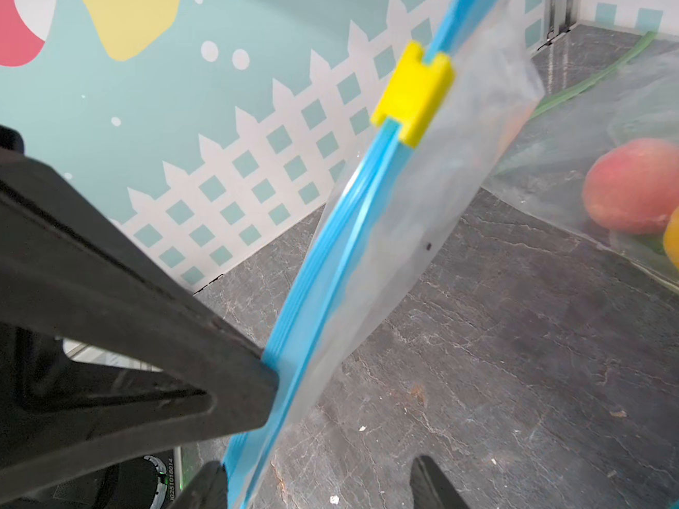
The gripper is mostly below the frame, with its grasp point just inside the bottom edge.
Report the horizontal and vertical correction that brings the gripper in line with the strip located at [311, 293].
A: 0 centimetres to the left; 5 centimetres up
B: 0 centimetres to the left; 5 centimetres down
A

